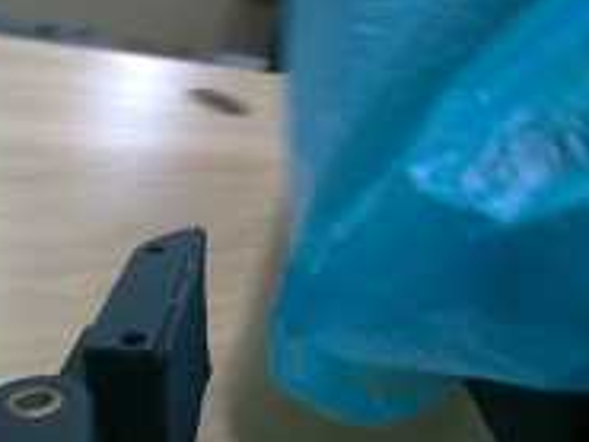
### When you look at this photo, can you tell me which of the two, pixel (27, 221) or pixel (224, 20), is positioned farther away from the camera that took it? Tell me briefly.
Probably pixel (224, 20).

### Which sits further from the lens, pixel (39, 182) or pixel (100, 55)? Tell me briefly.
Pixel (100, 55) sits farther back.

### How far is pixel (109, 414) from where the picture was taken? (in cm) No need to be exact. Tell me briefly.
It's roughly 7 centimetres from the lens.

### Report the point-to-point distance between pixel (27, 221) and pixel (39, 182). (in cm) No need to be exact. Tell me briefly.
4 centimetres

### Say the depth of pixel (62, 4). (in cm) No need to be exact. Tell me briefly.
It's 170 centimetres away.

### what's the real distance pixel (109, 414) to pixel (100, 55)
(in cm) No need to be exact. Tell me briefly.
roughly 50 centimetres

### Depth estimate for pixel (135, 7), please. (in cm) No need to be exact. Tell me briefly.
I'd say 184 centimetres.

